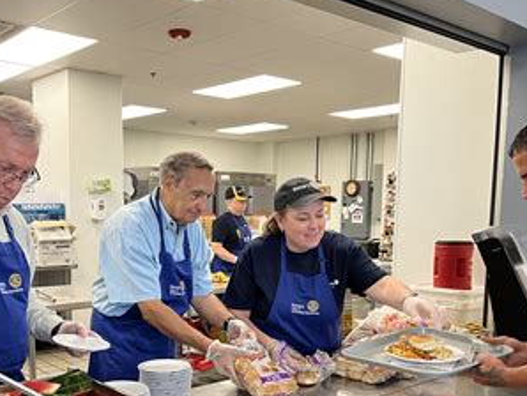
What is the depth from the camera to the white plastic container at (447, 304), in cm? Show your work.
Edges: (415, 290), (484, 294)
Actual size across the view ≈ 32.9 cm
Size in the image = √((484 - 415)² + (294 - 290)²) = 69 px
Focal length ≈ 580 px
Depth = focal length × actual size / size in the image = 580 × 32.9 / 69 = 276.6 cm
